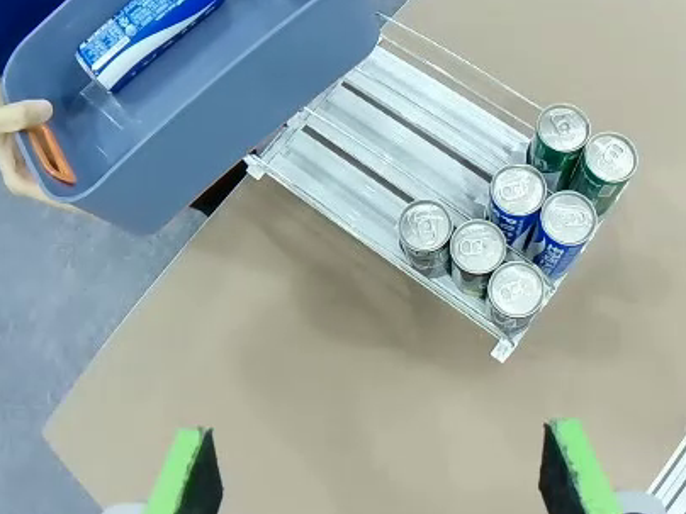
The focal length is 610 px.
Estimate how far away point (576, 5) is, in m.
0.750
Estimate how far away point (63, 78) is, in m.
0.519
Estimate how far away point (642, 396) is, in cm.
61.4
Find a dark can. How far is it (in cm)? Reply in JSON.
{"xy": [610, 160], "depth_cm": 54.3}
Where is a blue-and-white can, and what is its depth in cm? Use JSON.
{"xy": [566, 224], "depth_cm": 53.1}
